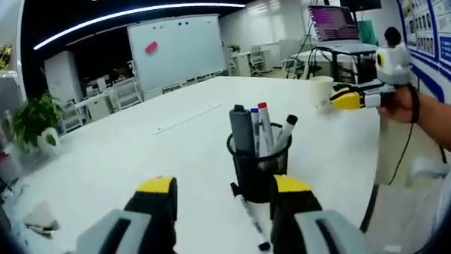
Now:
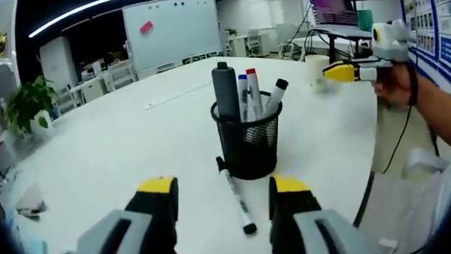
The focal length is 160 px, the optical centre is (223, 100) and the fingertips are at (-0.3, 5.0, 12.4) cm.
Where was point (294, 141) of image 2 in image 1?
[299, 162]
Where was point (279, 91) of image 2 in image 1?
[289, 127]
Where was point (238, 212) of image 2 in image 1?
[253, 232]
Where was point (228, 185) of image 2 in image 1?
[243, 209]
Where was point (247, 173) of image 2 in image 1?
[259, 197]
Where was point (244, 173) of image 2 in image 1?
[257, 197]
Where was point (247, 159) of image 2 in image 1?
[259, 184]
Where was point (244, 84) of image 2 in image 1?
[256, 117]
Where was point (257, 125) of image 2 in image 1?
[269, 158]
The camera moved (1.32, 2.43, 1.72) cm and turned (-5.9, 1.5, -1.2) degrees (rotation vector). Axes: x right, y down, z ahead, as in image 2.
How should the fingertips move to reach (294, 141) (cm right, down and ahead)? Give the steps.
Same point in image 1: (299, 162)
Lens distortion: too large to triangulate
Estimated depth ≈ 25.4 cm
Right of the camera ≈ 12.4 cm
Down from the camera ≈ 7.0 cm
From the fingertips = (right, down, depth) - fingertips = (12.4, 7.0, 25.4) - (-0.3, 5.0, 12.4) = (12.7, 2.0, 13.0) cm
Would closing now pinch that exact spot? no
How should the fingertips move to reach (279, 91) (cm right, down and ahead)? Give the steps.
Same point in image 1: (289, 127)
Lens distortion: too large to triangulate
Estimated depth ≈ 16.7 cm
Right of the camera ≈ 6.1 cm
Down from the camera ≈ -1.0 cm
From the fingertips = (right, down, depth) - fingertips = (6.1, -1.0, 16.7) - (-0.3, 5.0, 12.4) = (6.4, -6.0, 4.3) cm
Would closing now pinch that exact spot? no
